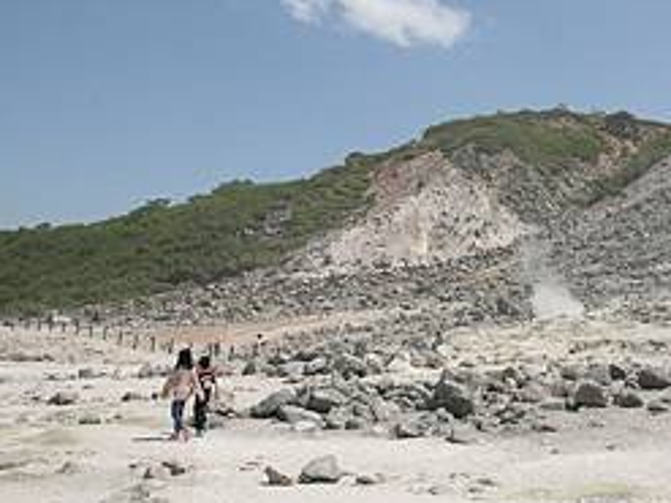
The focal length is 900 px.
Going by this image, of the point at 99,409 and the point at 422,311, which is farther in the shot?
the point at 422,311

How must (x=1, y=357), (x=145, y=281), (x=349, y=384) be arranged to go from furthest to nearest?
(x=145, y=281), (x=1, y=357), (x=349, y=384)

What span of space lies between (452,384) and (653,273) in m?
23.3

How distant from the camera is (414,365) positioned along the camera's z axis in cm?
2266

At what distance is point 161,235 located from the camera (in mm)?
71018

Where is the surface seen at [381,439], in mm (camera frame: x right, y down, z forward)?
(813, 3079, 15166)

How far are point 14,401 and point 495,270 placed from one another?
99.6 ft

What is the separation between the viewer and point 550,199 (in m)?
69.9

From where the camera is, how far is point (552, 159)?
76599 millimetres

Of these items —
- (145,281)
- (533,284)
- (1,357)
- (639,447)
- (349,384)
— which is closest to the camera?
(639,447)

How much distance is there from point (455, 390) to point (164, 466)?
18.9ft

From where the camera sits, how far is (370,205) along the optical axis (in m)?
68.4

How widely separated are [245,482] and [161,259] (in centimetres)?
5492

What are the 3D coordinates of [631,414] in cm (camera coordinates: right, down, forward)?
(520, 288, 1541)

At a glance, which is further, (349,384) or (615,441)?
(349,384)

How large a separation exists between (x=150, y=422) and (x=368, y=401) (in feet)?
13.1

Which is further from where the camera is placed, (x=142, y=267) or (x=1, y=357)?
(x=142, y=267)

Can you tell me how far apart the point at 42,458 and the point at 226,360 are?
15849 mm

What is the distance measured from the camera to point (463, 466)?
12.9 metres

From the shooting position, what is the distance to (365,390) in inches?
721

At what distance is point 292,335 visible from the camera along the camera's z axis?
1402 inches

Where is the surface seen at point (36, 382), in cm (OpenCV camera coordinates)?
(-799, 351, 2673)

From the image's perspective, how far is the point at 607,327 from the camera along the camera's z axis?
26.9 meters
